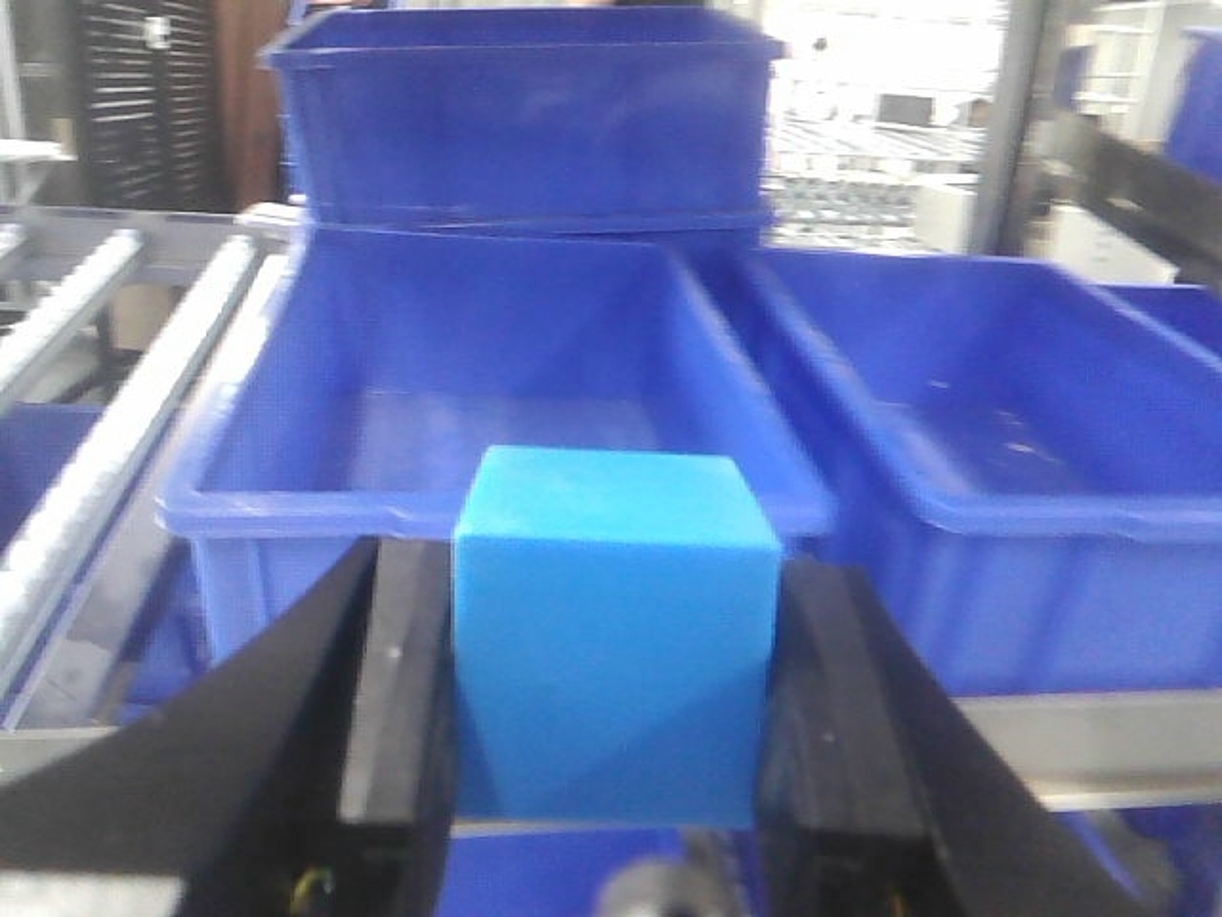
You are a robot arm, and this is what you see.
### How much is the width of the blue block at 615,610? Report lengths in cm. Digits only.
3.5

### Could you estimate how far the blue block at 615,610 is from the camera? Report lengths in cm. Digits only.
10.1

